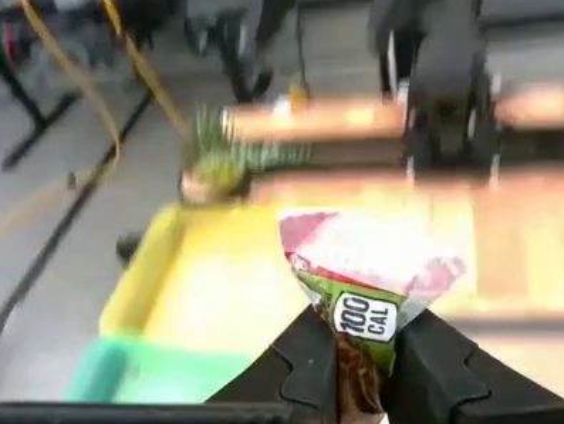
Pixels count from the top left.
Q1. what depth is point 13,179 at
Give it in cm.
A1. 263.8

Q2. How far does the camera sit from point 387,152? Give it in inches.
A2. 25.9

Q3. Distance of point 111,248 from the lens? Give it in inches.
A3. 79.4

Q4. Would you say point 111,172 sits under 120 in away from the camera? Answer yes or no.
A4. yes

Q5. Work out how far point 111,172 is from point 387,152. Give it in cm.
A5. 208.4

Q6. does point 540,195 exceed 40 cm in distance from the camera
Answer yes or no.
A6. yes

